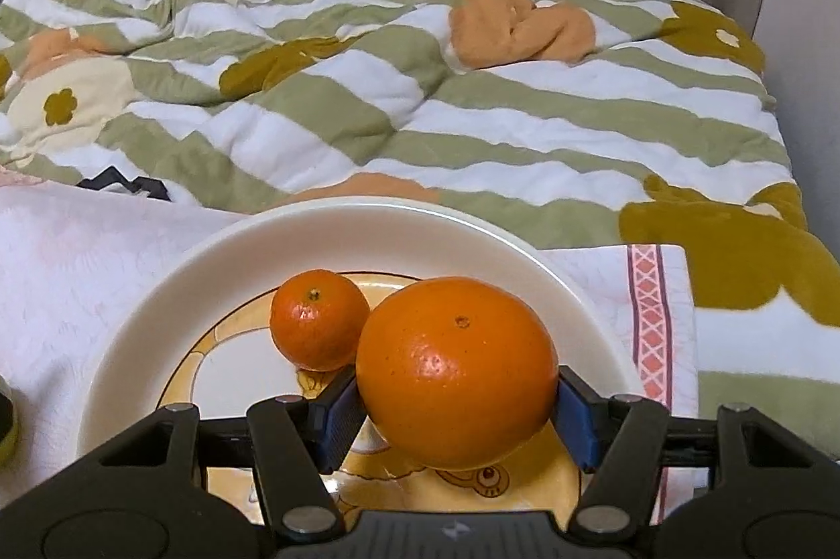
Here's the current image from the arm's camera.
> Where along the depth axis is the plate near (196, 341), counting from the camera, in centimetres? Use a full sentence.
The depth of the plate near (196, 341) is 18.6 cm.
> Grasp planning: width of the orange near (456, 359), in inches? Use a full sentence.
The physical width of the orange near (456, 359) comes out to 1.9 in.
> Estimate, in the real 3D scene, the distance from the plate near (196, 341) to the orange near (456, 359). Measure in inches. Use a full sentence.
Measured point to point, the plate near (196, 341) and the orange near (456, 359) are 5.1 in apart.
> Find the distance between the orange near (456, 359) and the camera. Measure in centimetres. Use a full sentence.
Measured from the camera, the orange near (456, 359) is 11.4 cm away.
